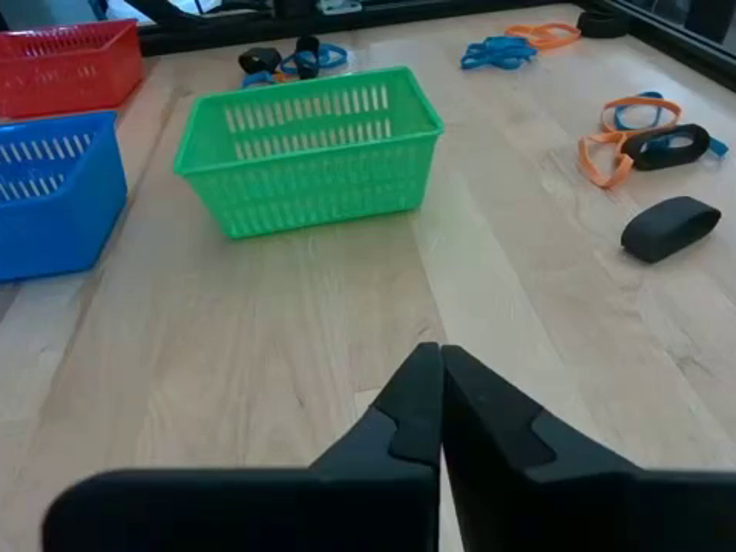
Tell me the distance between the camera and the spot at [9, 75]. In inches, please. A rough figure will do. About 19 inches.
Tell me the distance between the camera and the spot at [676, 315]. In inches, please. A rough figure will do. 9 inches.
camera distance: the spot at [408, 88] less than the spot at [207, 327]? No.
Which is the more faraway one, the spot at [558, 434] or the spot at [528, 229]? The spot at [528, 229] is more distant.
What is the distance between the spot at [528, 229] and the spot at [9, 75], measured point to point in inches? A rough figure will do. About 20 inches, straight-line.
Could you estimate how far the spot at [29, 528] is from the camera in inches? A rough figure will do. 8 inches.
